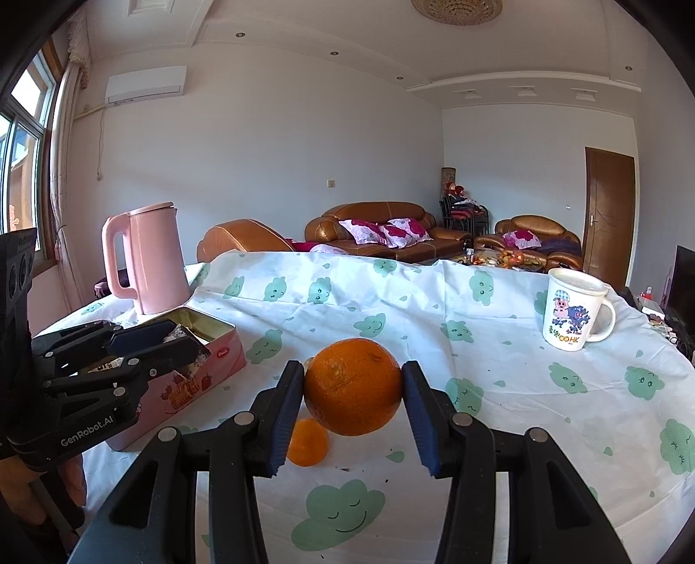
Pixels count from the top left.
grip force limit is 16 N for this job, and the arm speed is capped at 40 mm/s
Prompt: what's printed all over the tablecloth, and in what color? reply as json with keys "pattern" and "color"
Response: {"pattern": "smiling clouds", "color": "green"}

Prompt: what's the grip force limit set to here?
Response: the grip force limit is 16 N.

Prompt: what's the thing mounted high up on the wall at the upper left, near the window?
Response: a white air conditioner

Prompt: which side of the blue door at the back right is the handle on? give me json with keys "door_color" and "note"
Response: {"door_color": "brown", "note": "the door at the back right is brown, not blue"}

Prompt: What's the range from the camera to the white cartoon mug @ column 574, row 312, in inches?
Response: 10

